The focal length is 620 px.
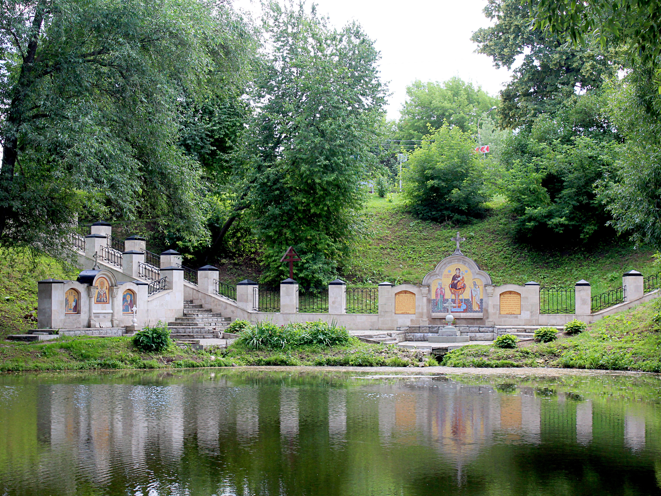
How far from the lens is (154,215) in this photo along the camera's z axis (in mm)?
22413

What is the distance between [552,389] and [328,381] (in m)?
4.68

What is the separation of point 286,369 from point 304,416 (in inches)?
244

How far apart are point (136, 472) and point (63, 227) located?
1417 cm

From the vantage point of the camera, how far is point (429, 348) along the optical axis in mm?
19102

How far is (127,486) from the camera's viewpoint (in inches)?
242

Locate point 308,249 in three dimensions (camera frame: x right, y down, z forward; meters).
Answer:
(-1.02, 0.06, 29.22)

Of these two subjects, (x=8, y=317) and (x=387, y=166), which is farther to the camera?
(x=387, y=166)

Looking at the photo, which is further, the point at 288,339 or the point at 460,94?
the point at 460,94

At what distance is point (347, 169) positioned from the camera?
29150 millimetres

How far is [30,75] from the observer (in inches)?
647

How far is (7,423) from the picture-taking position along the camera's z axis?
892 cm

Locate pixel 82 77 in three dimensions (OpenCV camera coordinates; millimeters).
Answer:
(-6586, -4520, 16406)

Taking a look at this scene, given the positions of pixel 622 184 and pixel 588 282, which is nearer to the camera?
pixel 622 184

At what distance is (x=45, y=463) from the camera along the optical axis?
690 cm

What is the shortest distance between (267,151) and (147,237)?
906 centimetres

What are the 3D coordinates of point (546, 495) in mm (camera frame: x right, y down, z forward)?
(2078, 2384, 6055)

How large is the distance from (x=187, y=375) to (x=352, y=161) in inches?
663

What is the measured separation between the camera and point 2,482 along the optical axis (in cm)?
618

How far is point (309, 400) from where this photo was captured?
1128 centimetres

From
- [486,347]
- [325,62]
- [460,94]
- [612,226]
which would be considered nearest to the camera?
[486,347]

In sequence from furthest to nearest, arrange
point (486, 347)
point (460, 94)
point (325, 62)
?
point (460, 94) → point (325, 62) → point (486, 347)

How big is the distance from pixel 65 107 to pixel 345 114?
51.3 feet
